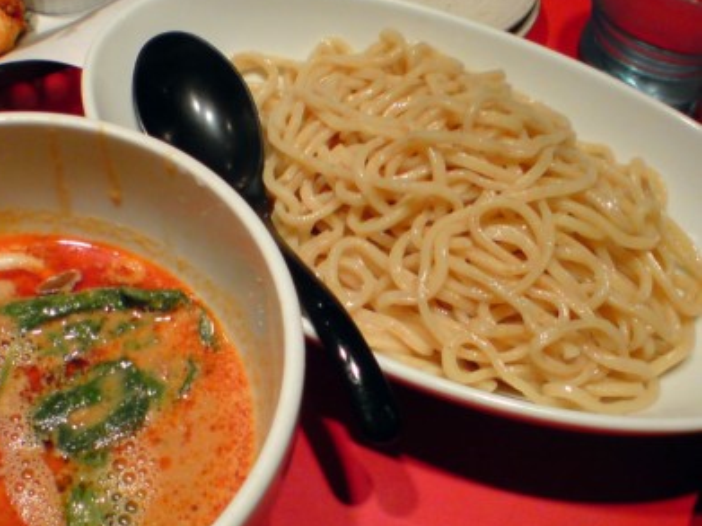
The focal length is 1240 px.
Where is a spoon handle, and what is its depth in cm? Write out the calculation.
Position in the image: (347, 352)
Edge pixels: (270, 223), (394, 438)
Size in the image = √((394 - 270)² + (438 - 223)²) = 248 px
True size ≈ 8.5 cm
Distance from the camera = focal length × true size / size in the image = 1240 × 8.5 / 248 = 42.5 cm
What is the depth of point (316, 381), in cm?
47.5
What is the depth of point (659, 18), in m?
0.592
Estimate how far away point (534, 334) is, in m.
0.489
